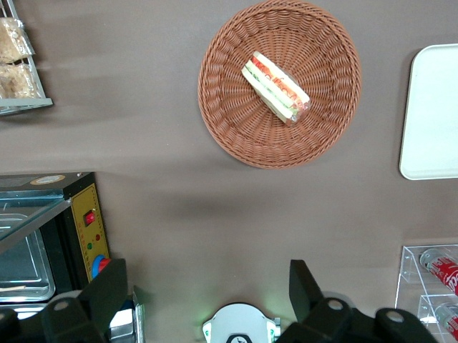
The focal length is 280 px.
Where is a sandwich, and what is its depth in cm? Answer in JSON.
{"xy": [276, 86], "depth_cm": 46.1}
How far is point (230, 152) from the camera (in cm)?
53.8
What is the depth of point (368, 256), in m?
0.662
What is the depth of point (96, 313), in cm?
11.6
